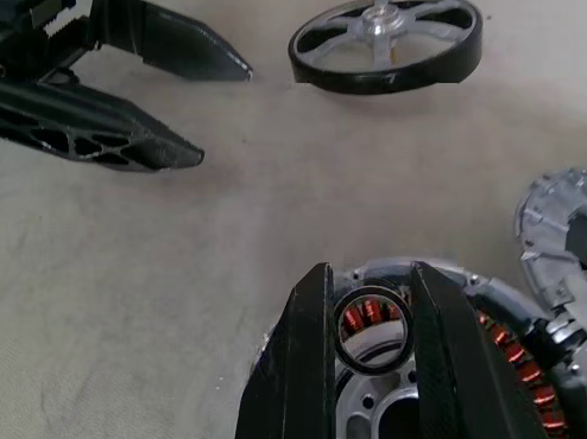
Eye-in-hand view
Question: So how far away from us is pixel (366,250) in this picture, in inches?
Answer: 6.3 in.

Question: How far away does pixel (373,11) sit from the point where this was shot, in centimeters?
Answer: 22.0 cm.

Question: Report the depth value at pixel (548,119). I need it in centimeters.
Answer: 18.3 cm.

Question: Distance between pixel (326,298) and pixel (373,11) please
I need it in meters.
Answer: 0.180 m.

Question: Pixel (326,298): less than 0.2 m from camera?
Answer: Yes.

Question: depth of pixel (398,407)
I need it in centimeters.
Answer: 10.1 cm.

